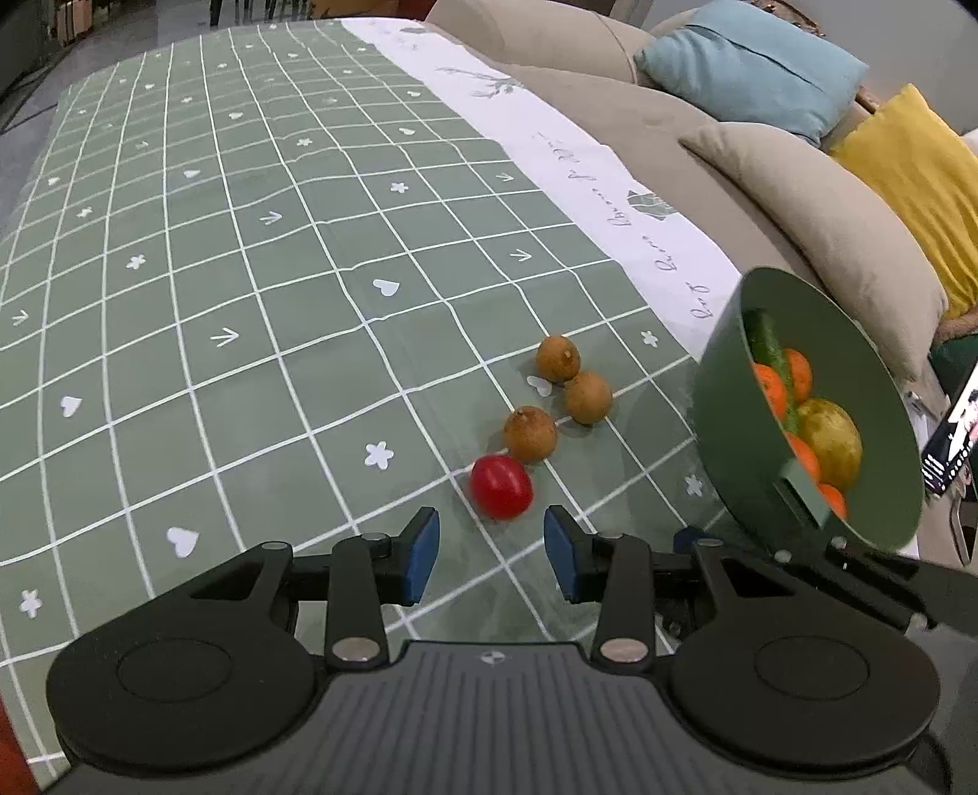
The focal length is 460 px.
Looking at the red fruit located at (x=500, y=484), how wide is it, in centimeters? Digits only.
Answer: 2.6
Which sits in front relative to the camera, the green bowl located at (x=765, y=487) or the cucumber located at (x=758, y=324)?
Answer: green bowl
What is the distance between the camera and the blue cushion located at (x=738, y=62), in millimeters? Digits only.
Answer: 642
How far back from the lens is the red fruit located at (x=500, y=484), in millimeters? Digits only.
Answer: 192
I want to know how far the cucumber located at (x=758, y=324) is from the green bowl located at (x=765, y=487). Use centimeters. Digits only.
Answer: 12.7
